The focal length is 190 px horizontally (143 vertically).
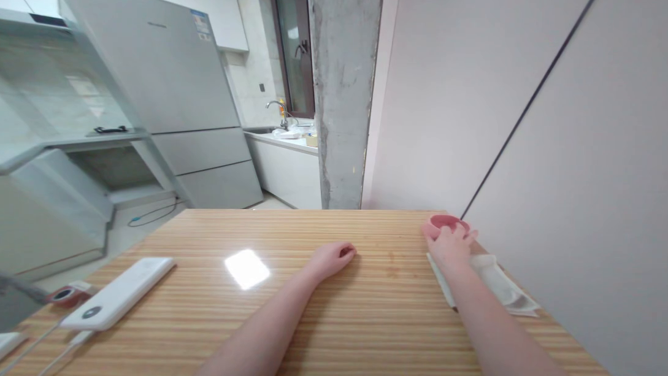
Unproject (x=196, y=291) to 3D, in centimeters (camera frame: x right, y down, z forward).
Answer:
(-26.6, 26.6, 37.1)

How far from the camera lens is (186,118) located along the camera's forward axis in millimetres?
1151

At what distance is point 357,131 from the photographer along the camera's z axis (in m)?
0.655

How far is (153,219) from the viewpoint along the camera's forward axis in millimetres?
1779

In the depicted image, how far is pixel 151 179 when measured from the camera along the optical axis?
2.227 meters

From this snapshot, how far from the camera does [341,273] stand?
401 mm

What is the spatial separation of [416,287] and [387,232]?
0.583ft

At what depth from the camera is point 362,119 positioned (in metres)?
0.618

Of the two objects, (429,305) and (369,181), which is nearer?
(429,305)

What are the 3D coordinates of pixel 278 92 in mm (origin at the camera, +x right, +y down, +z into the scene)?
(-562, -1291, 1932)

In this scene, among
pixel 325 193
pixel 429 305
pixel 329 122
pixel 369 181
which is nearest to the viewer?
pixel 429 305

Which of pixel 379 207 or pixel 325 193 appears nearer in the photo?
pixel 379 207

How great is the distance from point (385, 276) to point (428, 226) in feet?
0.622

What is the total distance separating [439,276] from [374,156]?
1.755ft

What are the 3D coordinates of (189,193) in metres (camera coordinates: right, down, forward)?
(-1.071, 0.058, 1.414)

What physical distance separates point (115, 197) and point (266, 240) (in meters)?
2.618

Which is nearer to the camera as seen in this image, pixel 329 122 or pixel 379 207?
pixel 329 122

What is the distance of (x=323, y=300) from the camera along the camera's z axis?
344mm

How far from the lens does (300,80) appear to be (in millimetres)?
1811

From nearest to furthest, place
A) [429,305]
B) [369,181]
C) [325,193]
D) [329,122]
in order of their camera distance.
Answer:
[429,305] → [329,122] → [369,181] → [325,193]

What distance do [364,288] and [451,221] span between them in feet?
1.028

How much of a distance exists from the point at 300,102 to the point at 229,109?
981 millimetres

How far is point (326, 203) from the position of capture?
1.037 m
